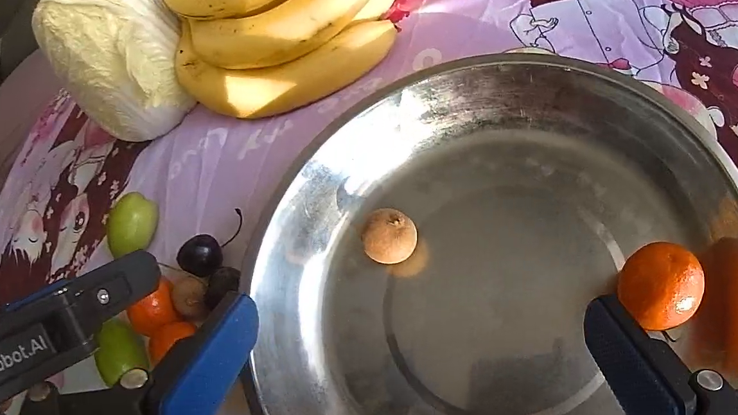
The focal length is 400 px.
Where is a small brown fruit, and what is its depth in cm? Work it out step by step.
Pixel: (390, 235)
Endpoints: (379, 262), (400, 211)
Span in pixels = sqrt((400 - 379)^2 + (262 - 211)^2) = 55 px
True span: about 2.6 cm
Distance = focal length * true span / span in pixels = 400 * 2.6 / 55 = 18.9 cm
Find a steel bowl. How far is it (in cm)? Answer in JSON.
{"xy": [433, 397], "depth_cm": 15.4}
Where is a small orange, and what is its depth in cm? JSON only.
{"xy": [661, 278], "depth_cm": 12.6}
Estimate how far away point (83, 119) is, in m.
0.368
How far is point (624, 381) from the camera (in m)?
0.078
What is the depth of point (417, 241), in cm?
19.3
